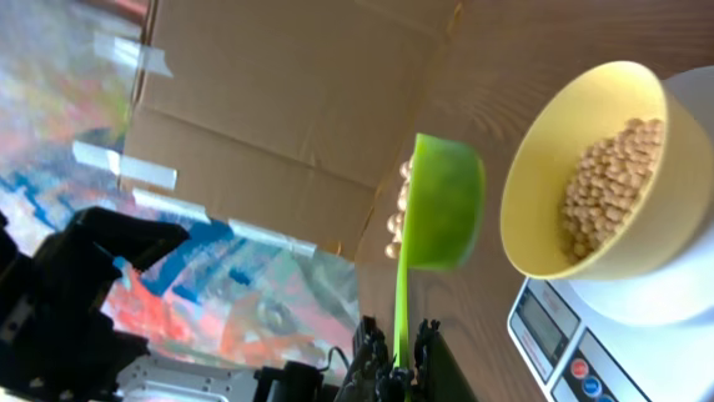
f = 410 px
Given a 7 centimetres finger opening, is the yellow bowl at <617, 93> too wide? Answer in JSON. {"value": true}
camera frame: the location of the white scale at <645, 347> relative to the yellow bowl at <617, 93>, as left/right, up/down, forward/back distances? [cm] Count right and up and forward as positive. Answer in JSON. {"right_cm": 0.6, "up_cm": -13.5, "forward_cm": -1.5}
